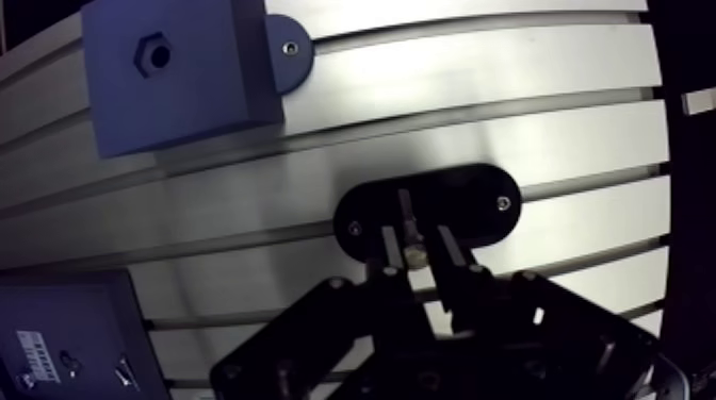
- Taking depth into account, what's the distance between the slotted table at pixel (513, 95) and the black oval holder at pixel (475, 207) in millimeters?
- 67 mm
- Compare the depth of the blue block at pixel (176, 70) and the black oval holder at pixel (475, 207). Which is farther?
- The black oval holder
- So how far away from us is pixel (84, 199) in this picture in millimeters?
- 239 mm
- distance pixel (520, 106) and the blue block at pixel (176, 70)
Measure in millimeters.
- 182 mm
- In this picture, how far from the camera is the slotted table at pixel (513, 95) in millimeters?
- 207 mm
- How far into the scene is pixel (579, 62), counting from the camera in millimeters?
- 200 mm
